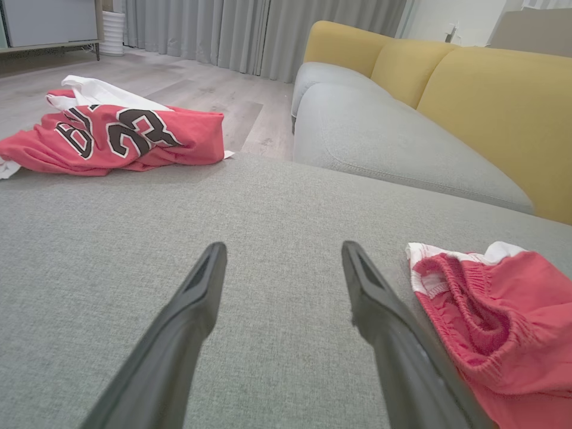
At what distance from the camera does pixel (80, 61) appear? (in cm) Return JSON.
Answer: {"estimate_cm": 236.1}
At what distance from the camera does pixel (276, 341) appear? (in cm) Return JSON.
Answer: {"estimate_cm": 19.0}
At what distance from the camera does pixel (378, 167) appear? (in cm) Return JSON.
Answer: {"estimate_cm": 64.1}
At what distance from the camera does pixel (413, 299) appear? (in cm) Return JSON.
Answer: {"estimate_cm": 24.0}
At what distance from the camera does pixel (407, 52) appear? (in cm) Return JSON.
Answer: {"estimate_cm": 190.9}
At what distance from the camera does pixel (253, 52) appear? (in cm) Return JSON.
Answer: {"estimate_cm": 342.3}
